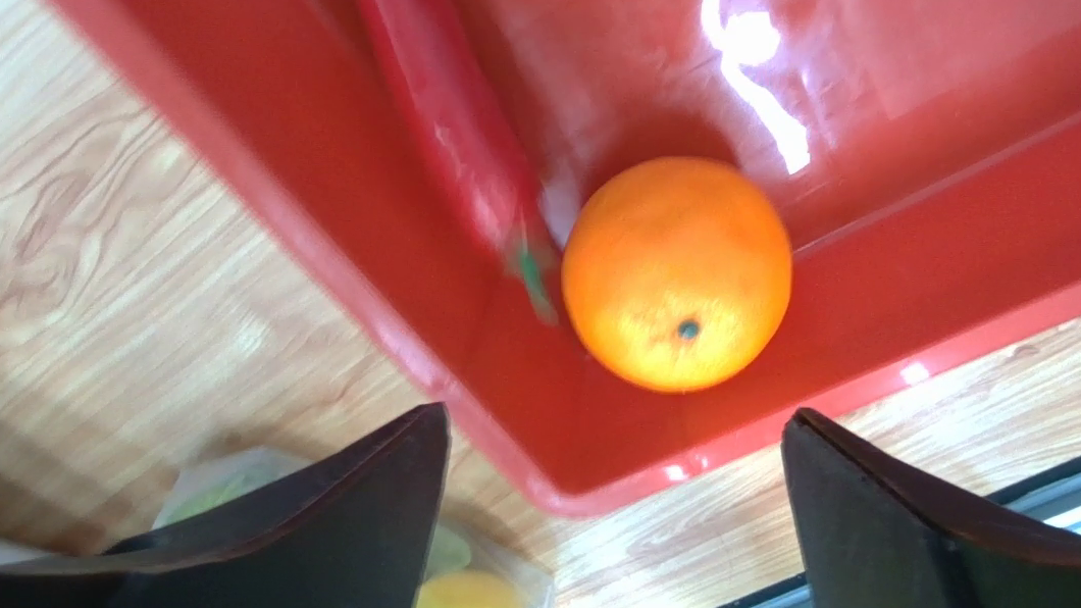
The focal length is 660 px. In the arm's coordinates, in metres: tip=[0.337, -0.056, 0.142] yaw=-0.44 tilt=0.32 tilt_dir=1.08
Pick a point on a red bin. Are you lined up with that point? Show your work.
Red bin: pixel (966, 268)
Going straight down, the gripper lands at: (609, 297)
Gap right in the image ≈ 0.118 m
Gap up in the image ≈ -0.001 m
Image right, in the arm's axes = (cos(yaw), sin(yaw)) = (cos(-0.44), sin(-0.44)) = (0.905, -0.426)
Image up, in the arm's axes = (-sin(yaw), cos(yaw)) = (0.426, 0.905)
Move = gap right * image right + gap up * image up = 0.118 * (0.905, -0.426) + (-0.001) * (0.426, 0.905) = (0.106, -0.051) m
Goal = tip + move = (0.337, -0.056) + (0.106, -0.051) = (0.443, -0.107) m
Length of the move = sqrt(0.106^2 + (-0.051)^2) = 0.118 m
Lined up (within 0.02 m)? 0.118 >= 0.02, so no
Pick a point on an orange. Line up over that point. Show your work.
Orange: pixel (676, 273)
Going straight down, the gripper lands at: (609, 297)
Gap right in the image ≈ 0.020 m
Gap up in the image ≈ 0.008 m
Image right, in the arm's axes = (cos(yaw), sin(yaw)) = (cos(-0.44), sin(-0.44)) = (0.905, -0.426)
Image up, in the arm's axes = (-sin(yaw), cos(yaw)) = (0.426, 0.905)
Move = gap right * image right + gap up * image up = 0.020 * (0.905, -0.426) + 0.008 * (0.426, 0.905) = (0.022, -0.001) m
Goal = tip + move = (0.337, -0.056) + (0.022, -0.001) = (0.359, -0.057) m
Length of the move = sqrt(0.022^2 + (-0.001)^2) = 0.022 m
Already lined up (within 0.02 m)? 0.022 >= 0.02, so no
